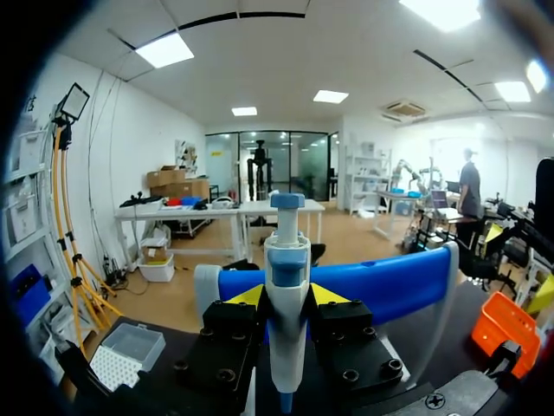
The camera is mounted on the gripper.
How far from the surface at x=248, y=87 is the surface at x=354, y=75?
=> Around 1.814 m, point to point.
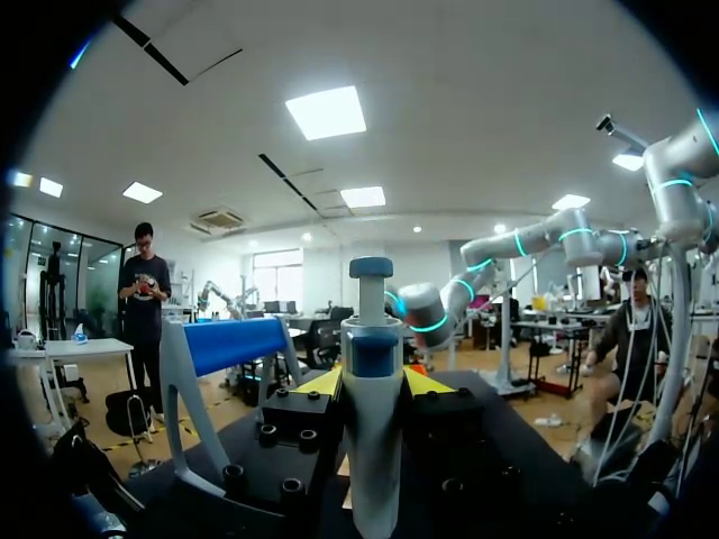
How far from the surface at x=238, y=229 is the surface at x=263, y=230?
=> Around 0.581 m, point to point.
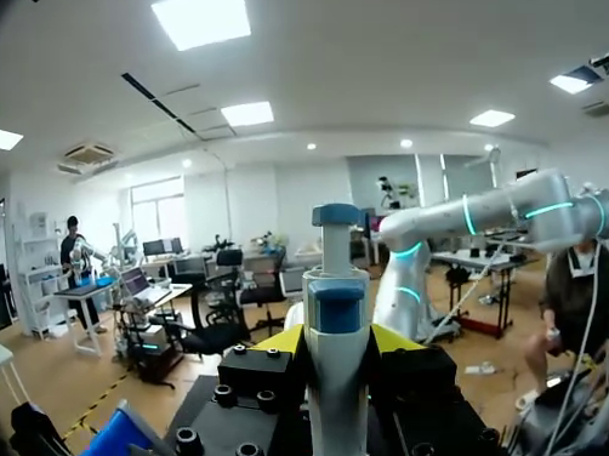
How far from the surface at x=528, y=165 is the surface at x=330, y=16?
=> Around 6.332 m, point to point.
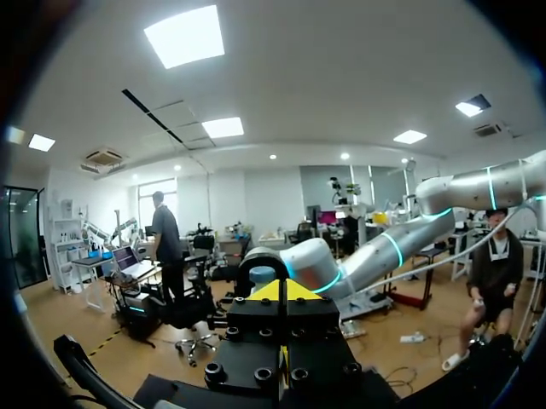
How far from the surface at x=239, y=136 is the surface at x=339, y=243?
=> Around 3.416 m, point to point.
